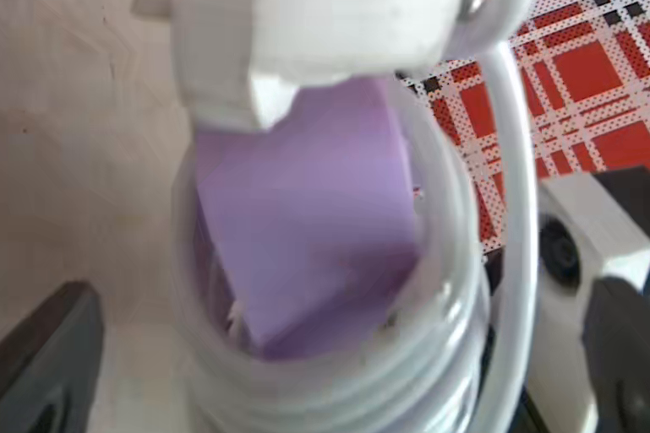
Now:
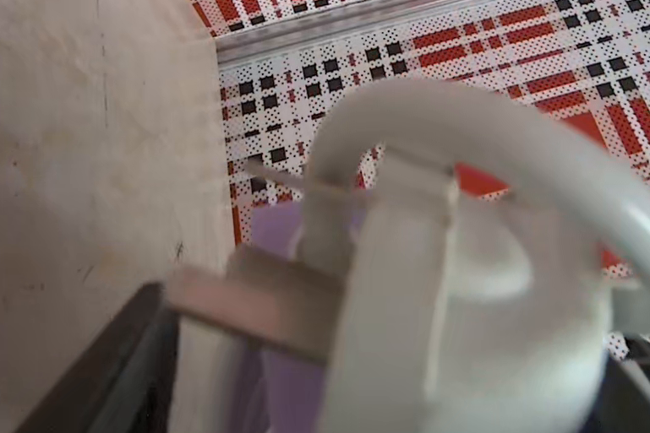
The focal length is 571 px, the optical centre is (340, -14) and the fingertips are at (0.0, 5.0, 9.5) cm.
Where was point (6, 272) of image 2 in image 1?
[24, 233]
